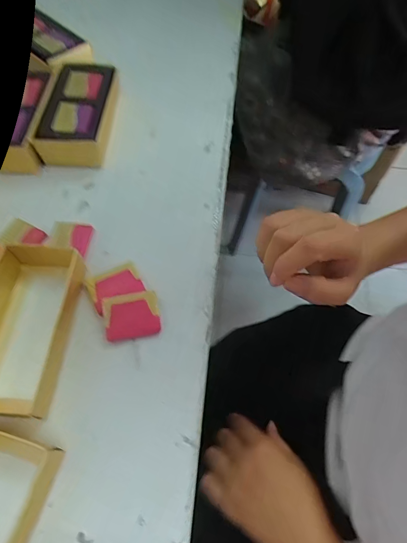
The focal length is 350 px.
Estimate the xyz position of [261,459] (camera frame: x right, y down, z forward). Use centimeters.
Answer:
(5.1, 16.3, 30.1)

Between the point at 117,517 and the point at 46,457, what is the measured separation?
0.057 m

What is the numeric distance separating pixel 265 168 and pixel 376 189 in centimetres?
65.4

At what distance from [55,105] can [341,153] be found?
516mm

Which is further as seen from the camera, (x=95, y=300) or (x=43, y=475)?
(x=95, y=300)

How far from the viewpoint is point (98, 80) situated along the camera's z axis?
0.345 meters

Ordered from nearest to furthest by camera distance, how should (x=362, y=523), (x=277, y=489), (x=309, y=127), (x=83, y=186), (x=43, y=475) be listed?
1. (x=43, y=475)
2. (x=362, y=523)
3. (x=277, y=489)
4. (x=83, y=186)
5. (x=309, y=127)

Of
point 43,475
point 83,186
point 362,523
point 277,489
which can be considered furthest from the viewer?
point 83,186

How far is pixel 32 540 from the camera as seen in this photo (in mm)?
200

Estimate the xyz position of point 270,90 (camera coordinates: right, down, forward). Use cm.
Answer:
(11.4, -30.9, 59.3)

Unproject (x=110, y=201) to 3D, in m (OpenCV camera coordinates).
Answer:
(-0.087, -0.065, 0.321)

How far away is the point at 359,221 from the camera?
126.7cm

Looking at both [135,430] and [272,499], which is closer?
[135,430]

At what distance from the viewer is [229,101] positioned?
387mm

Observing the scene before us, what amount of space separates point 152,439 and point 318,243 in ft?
0.546

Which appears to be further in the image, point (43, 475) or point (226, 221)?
point (226, 221)

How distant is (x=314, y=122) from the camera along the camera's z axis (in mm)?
590

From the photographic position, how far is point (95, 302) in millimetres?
266

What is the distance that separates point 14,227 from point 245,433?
0.277 m

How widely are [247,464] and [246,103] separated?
56.7cm

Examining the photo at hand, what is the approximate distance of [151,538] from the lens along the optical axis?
20.0cm

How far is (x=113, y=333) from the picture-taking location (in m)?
0.251

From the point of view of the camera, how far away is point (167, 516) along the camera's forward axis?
0.672 ft
